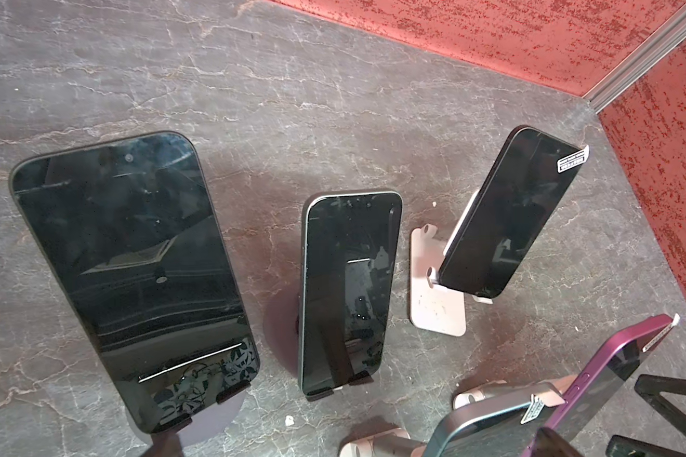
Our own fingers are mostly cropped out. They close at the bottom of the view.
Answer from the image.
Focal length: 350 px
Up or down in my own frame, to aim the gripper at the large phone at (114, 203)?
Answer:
To aim directly at the large phone at (114, 203), the end effector must shift, in its own frame, up.
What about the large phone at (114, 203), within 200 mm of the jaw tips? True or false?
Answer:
True.
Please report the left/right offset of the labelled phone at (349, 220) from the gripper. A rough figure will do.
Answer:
Taken left-right from the claw, the labelled phone at (349, 220) is located 5 mm left.
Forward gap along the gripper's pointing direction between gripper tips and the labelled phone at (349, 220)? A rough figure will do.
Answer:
Depth-wise, along the approach, the labelled phone at (349, 220) lies in front of the fingers by 142 mm.
